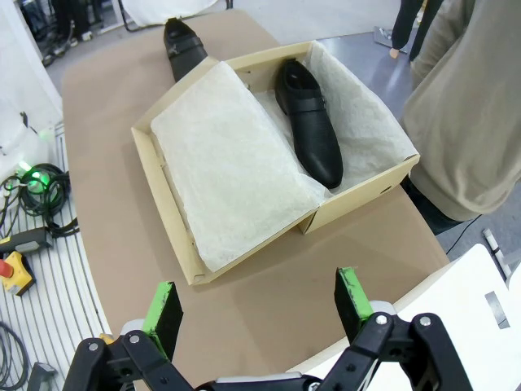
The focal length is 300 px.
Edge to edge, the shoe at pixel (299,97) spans 7cm.
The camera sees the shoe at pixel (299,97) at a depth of 51cm.
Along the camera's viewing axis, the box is 55cm out.
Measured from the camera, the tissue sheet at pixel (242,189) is 44cm away.
